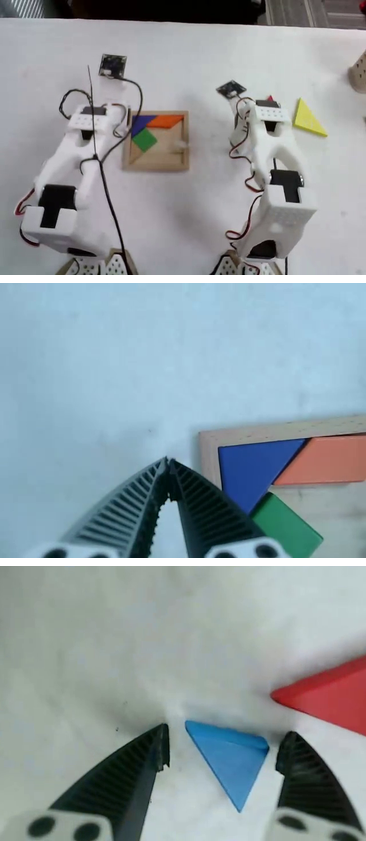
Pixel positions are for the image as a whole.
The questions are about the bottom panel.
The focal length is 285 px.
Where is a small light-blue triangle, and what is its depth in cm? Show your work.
Position in the image: (230, 755)
Edges: (210, 768), (260, 736)
Size in pixels = sqrt((260 - 210)^2 + (768 - 736)^2) = 59 px
True size ≈ 2.5 cm
Depth = focal length * true size / size in pixels = 285 * 2.5 / 59 = 12.1 cm
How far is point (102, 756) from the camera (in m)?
0.13
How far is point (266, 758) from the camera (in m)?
0.13
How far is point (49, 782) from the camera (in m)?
0.14
